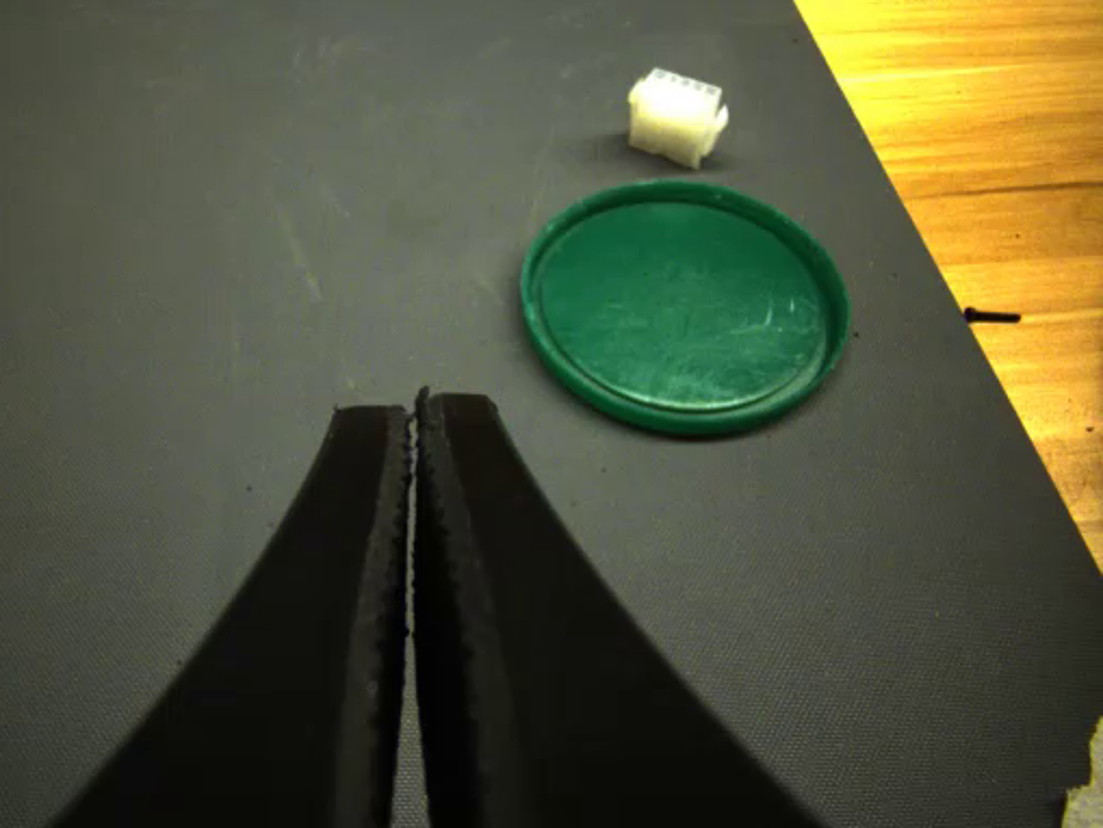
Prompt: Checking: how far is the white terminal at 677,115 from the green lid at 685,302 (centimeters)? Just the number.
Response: 6.3

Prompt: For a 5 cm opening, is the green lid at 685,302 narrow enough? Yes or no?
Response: no

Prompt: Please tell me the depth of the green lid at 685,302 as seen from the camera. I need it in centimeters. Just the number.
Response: 33.5

